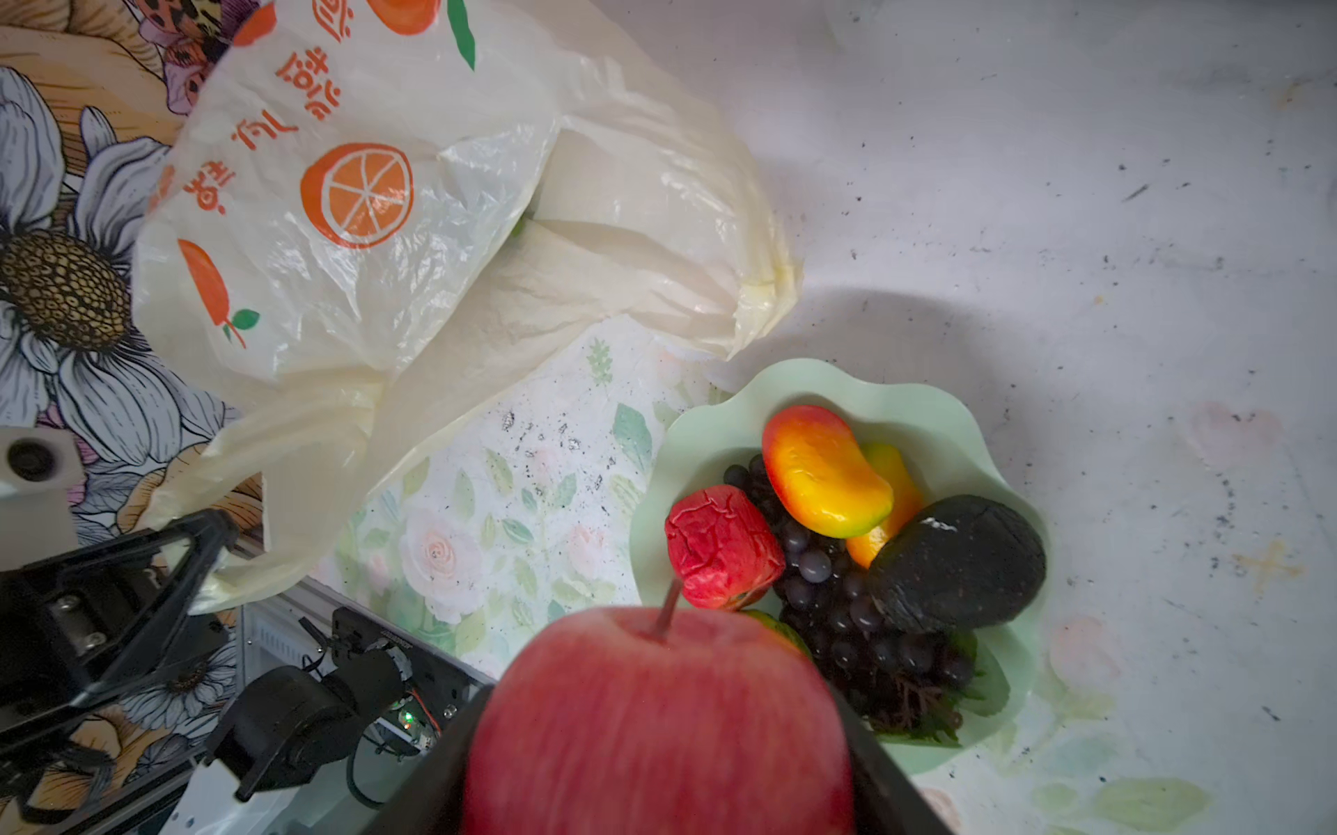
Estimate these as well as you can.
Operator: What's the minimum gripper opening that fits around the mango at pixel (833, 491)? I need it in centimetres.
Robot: approx. 4.8 centimeters
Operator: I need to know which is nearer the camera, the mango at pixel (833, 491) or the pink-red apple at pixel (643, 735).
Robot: the pink-red apple
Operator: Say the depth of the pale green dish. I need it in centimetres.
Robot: approx. 25.1 centimeters
